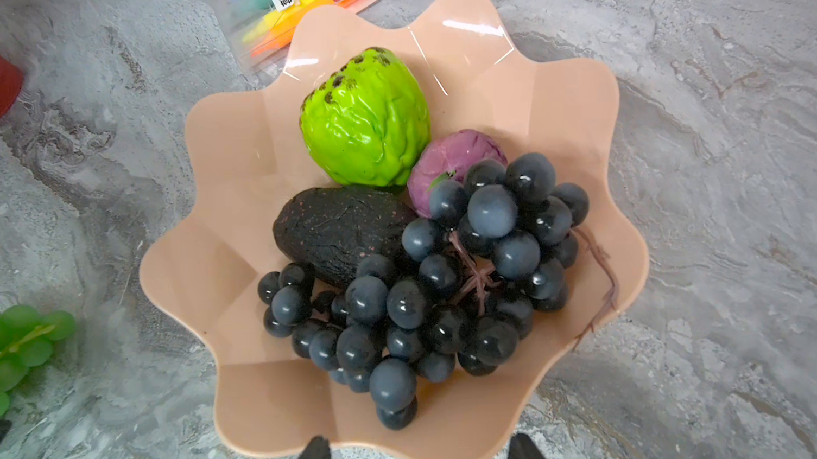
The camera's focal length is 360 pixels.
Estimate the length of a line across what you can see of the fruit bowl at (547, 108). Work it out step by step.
True size ≈ 23.8 cm
Opposite edges: (140, 275), (617, 208)
Apparent size = √((617 − 140)² + (275 − 208)²) = 482 px
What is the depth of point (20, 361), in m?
0.232
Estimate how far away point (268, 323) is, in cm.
19.1
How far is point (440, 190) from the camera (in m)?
0.157
